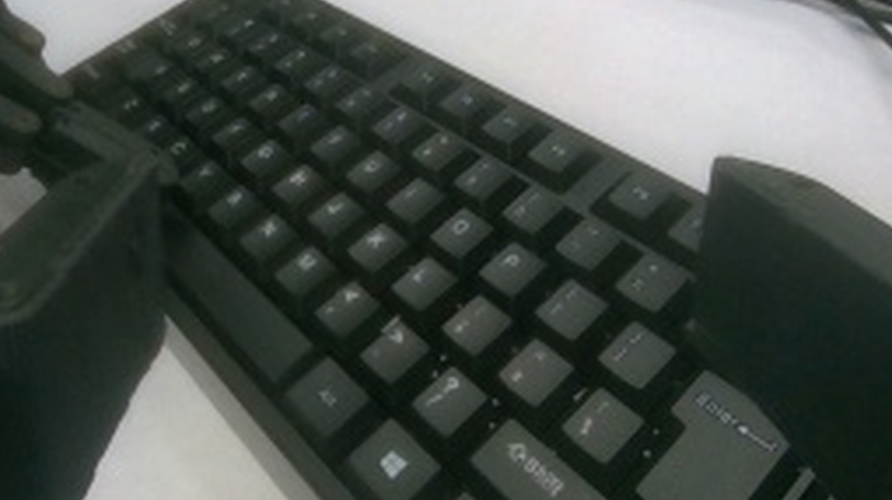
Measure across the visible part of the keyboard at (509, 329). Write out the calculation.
Actual size ≈ 12.5 cm
Opposite edges: (319, 491), (681, 183)
Size in the image = √((681 − 319)² + (491 − 183)²) = 475 px
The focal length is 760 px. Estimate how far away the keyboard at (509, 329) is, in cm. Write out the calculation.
Distance = focal length × actual size / size in the image = 760 × 12.5 / 475 = 20.0 cm
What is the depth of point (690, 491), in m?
0.153
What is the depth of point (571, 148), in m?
0.225
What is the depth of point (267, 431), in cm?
18.8
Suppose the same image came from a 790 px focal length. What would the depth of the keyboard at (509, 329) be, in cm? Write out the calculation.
Distance = focal length × actual size / size in the image = 790 × 12.5 / 475 = 20.8 cm
